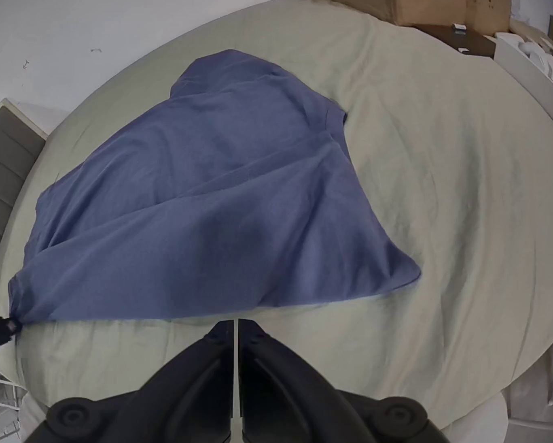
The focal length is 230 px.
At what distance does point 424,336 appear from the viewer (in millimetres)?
134

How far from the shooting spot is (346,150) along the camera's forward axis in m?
0.220

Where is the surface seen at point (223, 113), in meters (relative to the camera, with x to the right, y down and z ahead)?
(-0.070, -0.154, 0.297)

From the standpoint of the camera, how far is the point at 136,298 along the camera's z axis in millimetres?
192

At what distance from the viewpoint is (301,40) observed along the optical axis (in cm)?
36.7

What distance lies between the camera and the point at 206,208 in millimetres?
217

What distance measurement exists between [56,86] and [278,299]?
1.330 m

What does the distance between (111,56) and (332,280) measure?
117.3cm

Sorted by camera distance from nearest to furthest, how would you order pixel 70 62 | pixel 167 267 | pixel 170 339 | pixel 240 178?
pixel 170 339 → pixel 167 267 → pixel 240 178 → pixel 70 62

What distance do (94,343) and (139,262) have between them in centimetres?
12.2

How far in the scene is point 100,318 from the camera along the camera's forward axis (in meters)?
0.195

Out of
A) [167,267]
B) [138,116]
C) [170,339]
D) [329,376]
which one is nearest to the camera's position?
[329,376]

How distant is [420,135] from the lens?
0.692 feet

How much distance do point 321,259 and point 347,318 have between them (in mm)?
49

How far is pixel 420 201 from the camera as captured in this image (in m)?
0.181

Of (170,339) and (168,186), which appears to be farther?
(168,186)

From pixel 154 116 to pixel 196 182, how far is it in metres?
0.229

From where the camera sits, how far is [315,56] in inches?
12.69

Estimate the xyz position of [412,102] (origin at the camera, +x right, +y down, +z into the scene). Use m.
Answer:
(0.175, -0.144, 0.234)

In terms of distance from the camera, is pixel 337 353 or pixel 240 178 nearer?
pixel 337 353

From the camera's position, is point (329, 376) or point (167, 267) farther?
point (167, 267)

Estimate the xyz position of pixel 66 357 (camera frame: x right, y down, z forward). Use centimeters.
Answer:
(-26.9, 18.4, 17.7)

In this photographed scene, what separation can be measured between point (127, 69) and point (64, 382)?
106.7cm
